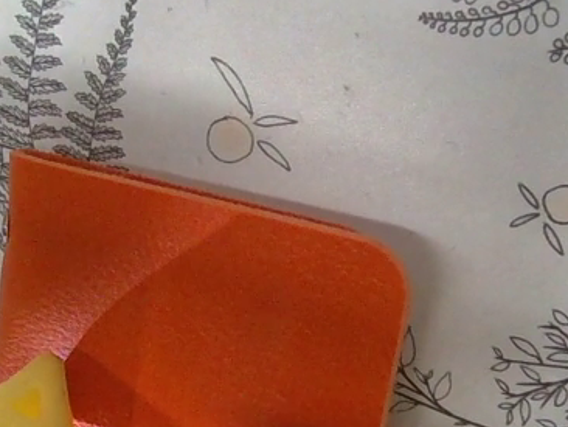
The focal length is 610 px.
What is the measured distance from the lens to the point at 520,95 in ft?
0.29

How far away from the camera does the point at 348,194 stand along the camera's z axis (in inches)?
3.84

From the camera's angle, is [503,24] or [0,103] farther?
[0,103]

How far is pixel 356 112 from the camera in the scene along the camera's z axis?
0.10m

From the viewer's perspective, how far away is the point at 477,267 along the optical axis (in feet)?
0.30

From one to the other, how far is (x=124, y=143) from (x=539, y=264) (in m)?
0.07

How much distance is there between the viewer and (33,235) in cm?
10.6

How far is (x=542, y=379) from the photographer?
0.298ft

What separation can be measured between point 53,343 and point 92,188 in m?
0.03

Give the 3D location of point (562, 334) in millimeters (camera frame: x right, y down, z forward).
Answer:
(40, 18, 89)

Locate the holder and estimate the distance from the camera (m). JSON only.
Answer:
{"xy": [196, 319], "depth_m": 0.098}

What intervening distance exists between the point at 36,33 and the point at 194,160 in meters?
0.04

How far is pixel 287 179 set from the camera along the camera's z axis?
101 mm

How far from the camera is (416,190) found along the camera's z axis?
0.308 feet

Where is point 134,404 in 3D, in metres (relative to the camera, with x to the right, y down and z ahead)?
(-0.026, 0.034, 0.104)

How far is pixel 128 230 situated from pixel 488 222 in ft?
0.18

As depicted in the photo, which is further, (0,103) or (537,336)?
(0,103)
